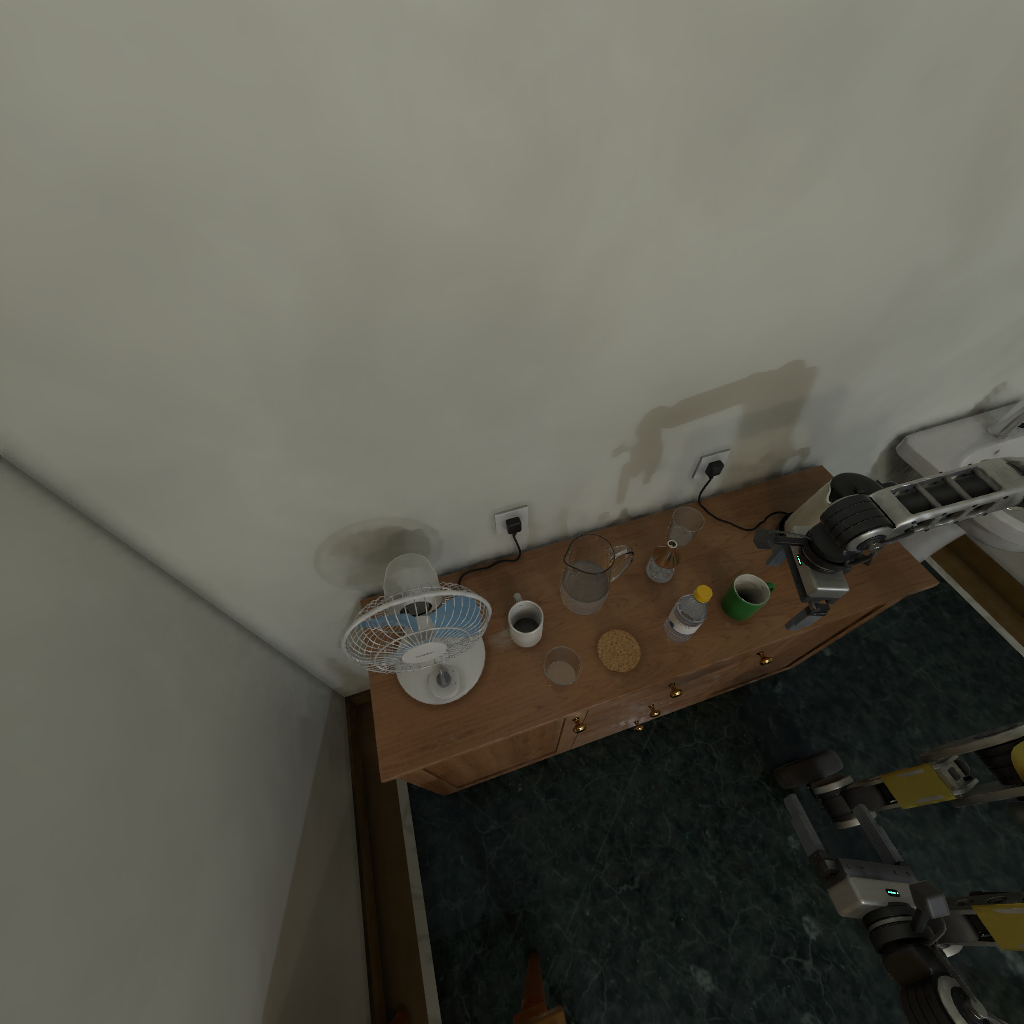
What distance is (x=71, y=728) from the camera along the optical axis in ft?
1.909

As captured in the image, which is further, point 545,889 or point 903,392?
point 545,889

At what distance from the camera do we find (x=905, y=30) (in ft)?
1.725

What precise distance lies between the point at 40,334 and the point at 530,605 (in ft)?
2.891

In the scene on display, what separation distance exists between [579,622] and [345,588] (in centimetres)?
58.5

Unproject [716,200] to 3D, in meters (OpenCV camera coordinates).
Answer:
(0.288, -0.439, 0.616)

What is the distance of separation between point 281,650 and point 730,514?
1324mm

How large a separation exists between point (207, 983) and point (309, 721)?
639 mm

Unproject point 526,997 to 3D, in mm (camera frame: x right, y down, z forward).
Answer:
(31, 1031, 928)

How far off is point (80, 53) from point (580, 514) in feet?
3.392

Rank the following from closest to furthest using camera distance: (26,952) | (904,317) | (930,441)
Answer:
(26,952) < (904,317) < (930,441)

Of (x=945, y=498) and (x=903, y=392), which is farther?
(x=903, y=392)

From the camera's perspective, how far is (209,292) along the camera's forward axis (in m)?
0.517

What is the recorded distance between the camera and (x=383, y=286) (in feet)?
1.871

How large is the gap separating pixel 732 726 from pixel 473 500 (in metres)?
1.398

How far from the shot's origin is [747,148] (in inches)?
22.63

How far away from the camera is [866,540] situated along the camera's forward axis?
559 millimetres

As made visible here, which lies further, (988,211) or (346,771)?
(346,771)

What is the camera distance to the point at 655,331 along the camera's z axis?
0.762 metres

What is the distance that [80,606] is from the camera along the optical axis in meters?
0.646

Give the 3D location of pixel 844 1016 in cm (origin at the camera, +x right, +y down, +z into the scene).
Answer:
(91.6, 139.0, 120.4)

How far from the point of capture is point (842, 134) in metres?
0.598

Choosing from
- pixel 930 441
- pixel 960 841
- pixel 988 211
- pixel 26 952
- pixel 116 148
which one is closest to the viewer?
pixel 116 148
